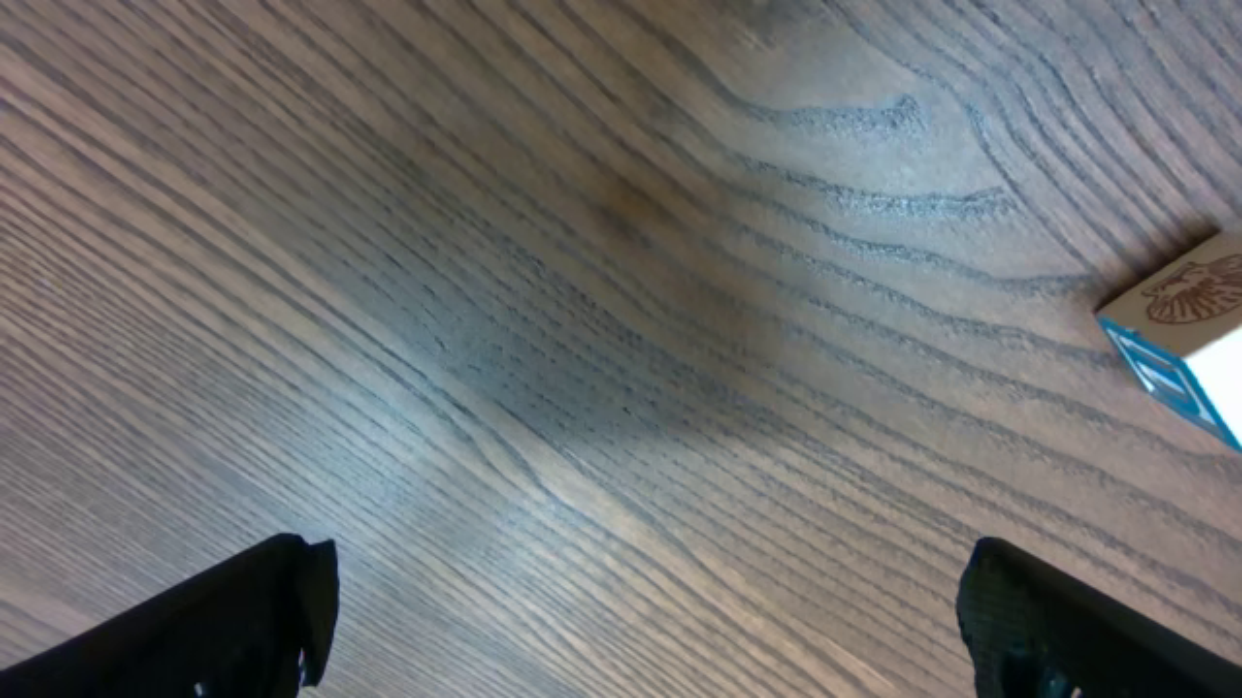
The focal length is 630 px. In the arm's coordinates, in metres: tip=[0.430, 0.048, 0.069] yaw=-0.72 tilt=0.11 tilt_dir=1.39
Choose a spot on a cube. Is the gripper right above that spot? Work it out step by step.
Cube: pixel (1171, 322)
Spot straight below the gripper: (635, 378)
Gap right in the image ≈ 0.112 m
Gap up in the image ≈ 0.026 m
Image right, in the arm's axes = (cos(yaw), sin(yaw)) = (cos(-0.72), sin(-0.72)) = (0.752, -0.659)
Image up, in the arm's axes = (-sin(yaw), cos(yaw)) = (0.659, 0.752)
Move = gap right × image right + gap up × image up = 0.112 × (0.752, -0.659) + 0.026 × (0.659, 0.752) = (0.101, -0.054) m
New position = tip + move = (0.430, 0.048) + (0.101, -0.054) = (0.531, -0.006) m
Length of the move = √(0.101² + (-0.054)²) = 0.115 m
Lined up (within 0.02 m)? 0.115 ≥ 0.02, so no
